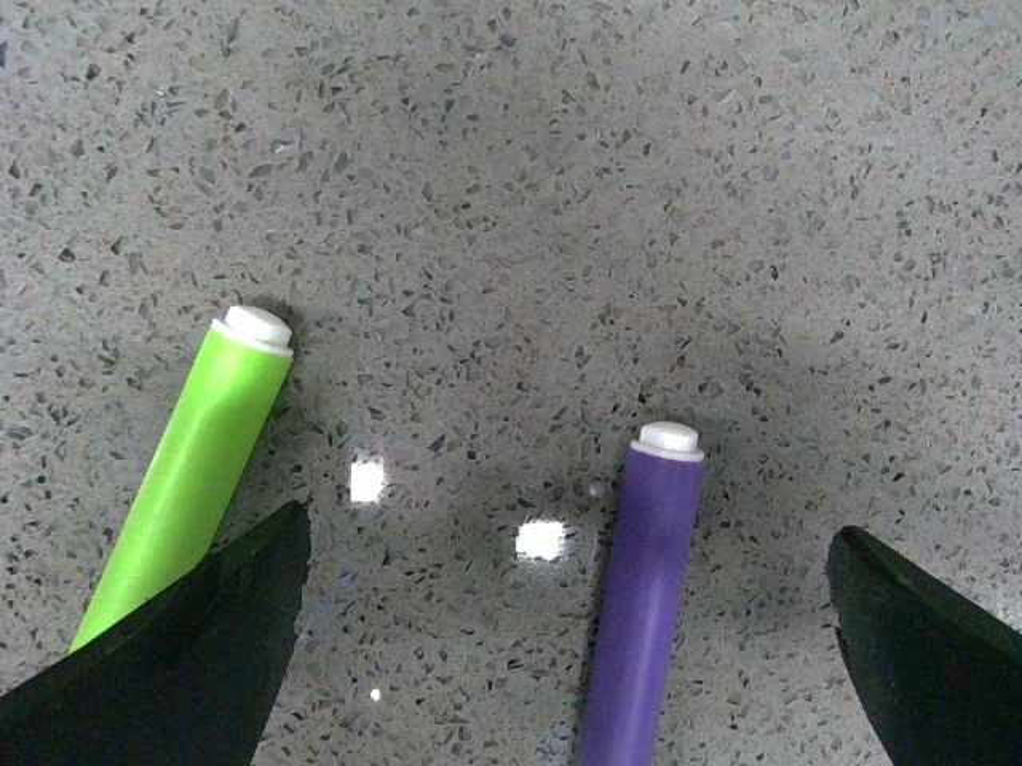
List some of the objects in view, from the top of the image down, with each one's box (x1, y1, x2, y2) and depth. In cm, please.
1. green marker: [72, 306, 294, 651]; 11.0 cm
2. purple marker: [580, 423, 704, 766]; 12.3 cm

